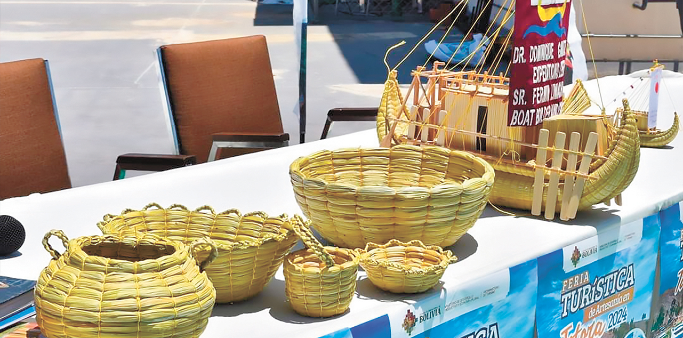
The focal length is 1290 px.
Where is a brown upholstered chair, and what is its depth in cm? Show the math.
Location: (219, 98)
Endpoints: (114, 175), (270, 65)
Apparent size = √((270 − 114)² + (175 − 65)²) = 191 px
Real size ≈ 58.7 cm
Distance from the camera = focal length × real size / apparent size = 1290 × 58.7 / 191 = 396.5 cm
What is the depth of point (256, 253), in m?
2.296
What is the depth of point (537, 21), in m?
2.758
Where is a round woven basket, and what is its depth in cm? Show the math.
Location: (392, 194)
Endpoints: (296, 194), (490, 190)
Apparent size = √((490 − 296)² + (194 − 190)²) = 194 px
Real size ≈ 37.6 cm
Distance from the camera = focal length × real size / apparent size = 1290 × 37.6 / 194 = 250.0 cm
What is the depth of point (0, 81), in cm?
342.5
